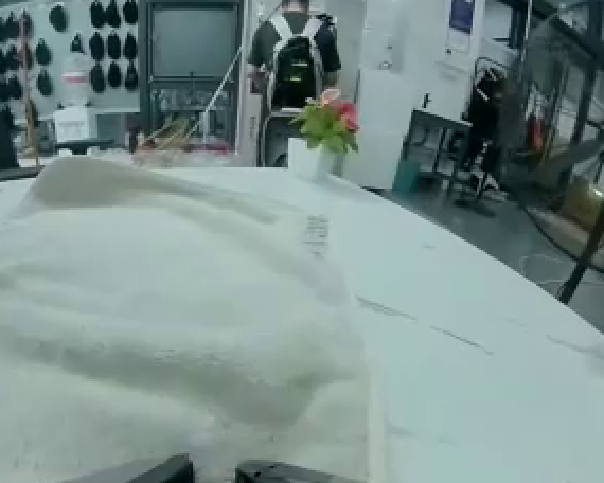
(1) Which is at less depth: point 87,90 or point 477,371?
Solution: point 477,371
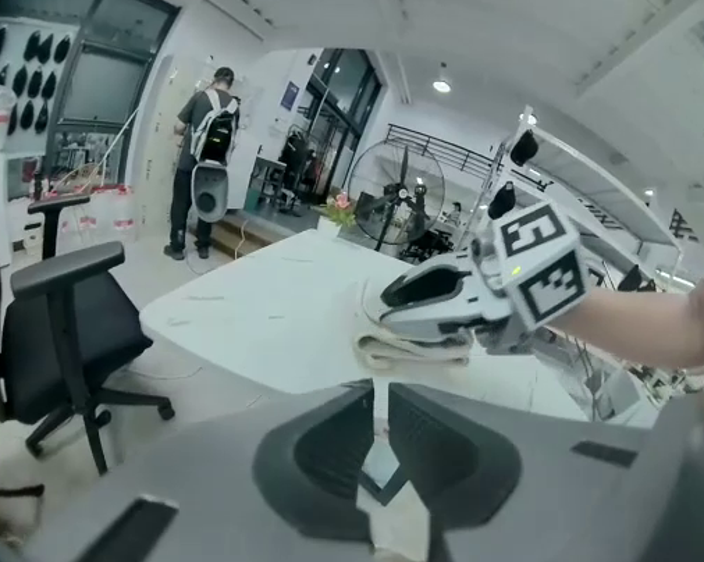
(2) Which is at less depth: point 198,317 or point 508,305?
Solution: point 508,305
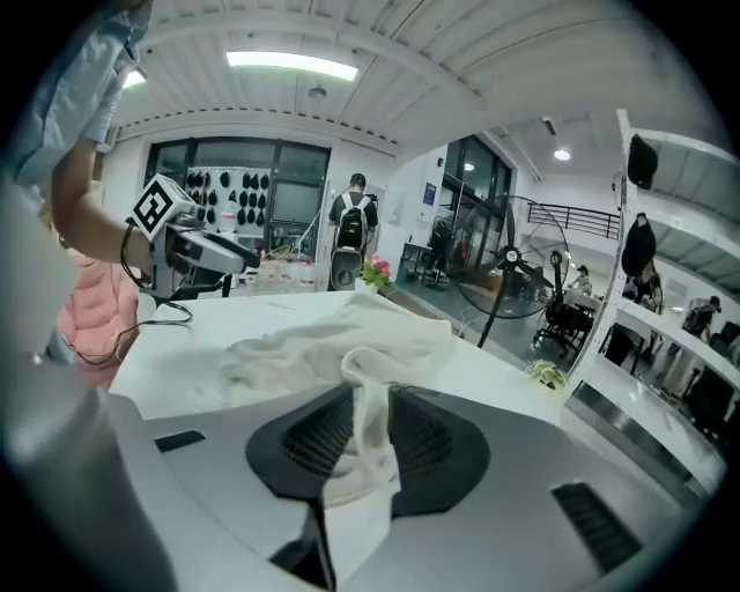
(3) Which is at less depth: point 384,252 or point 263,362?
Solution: point 263,362
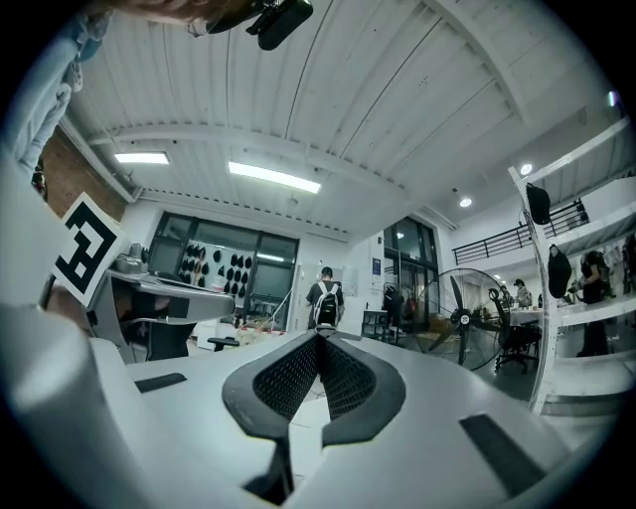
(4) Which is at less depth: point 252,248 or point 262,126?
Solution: point 262,126
